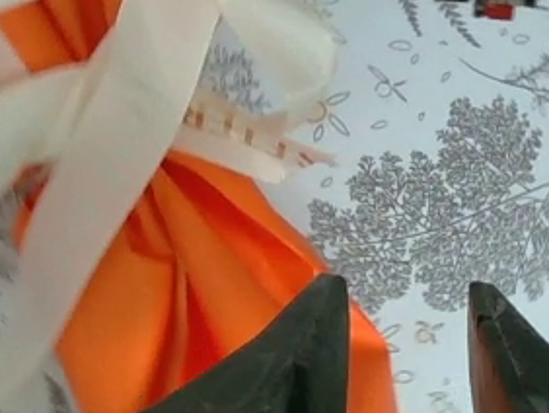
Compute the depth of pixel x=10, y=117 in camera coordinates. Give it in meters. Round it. about 0.20 m
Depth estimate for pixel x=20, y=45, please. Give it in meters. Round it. about 0.21 m
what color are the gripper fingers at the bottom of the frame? Black or dark grey
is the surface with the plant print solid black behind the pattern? No, the background behind the plant print is white or very pale.
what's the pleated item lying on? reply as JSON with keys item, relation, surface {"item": "pleated item", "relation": "on", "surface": "plant-patterned surface"}
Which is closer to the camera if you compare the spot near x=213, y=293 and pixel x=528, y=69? the spot near x=213, y=293
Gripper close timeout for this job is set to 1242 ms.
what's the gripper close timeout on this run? The gripper close timeout is 1242 ms.
